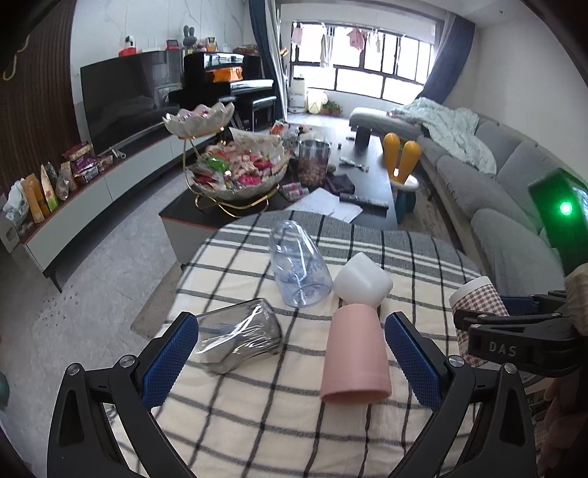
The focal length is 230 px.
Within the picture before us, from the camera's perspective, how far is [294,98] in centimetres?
374.5

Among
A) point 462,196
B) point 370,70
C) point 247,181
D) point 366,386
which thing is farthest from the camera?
point 370,70

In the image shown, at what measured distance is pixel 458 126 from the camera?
4.956 feet

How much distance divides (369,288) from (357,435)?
17.9cm

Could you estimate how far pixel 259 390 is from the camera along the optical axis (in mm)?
218

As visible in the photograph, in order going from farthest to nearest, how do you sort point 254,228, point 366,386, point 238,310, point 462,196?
1. point 462,196
2. point 254,228
3. point 238,310
4. point 366,386

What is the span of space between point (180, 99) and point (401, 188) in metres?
2.193

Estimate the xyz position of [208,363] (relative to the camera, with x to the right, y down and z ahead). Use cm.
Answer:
(-9.1, 12.7, 21.6)

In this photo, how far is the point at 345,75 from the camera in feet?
10.743

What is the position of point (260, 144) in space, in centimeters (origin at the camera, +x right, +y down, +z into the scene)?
(-10.2, -34.3, 67.7)

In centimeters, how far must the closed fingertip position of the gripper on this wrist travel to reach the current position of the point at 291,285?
16.1

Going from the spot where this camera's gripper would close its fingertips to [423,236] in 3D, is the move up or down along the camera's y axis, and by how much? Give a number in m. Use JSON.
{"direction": "up", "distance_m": 0.062}

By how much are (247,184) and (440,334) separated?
1.761 feet

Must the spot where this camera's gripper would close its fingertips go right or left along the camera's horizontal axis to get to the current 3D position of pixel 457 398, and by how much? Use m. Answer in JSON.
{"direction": "right", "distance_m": 0.051}

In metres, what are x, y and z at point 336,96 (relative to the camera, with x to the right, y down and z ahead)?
(0.891, -2.994, 3.611)

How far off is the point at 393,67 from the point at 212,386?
485.7 cm

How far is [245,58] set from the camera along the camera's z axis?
222.6cm

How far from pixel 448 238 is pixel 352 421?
142.1 centimetres

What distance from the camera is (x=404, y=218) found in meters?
1.321

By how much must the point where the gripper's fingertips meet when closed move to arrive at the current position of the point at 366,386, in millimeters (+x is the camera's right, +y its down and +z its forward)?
(66, 86, 34)

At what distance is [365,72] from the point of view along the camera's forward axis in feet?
10.207

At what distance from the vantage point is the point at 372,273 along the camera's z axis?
269 millimetres

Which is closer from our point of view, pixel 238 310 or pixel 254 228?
pixel 238 310

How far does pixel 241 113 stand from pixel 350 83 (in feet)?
8.781

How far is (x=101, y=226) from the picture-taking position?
116.0 centimetres

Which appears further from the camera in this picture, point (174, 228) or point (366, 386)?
point (174, 228)
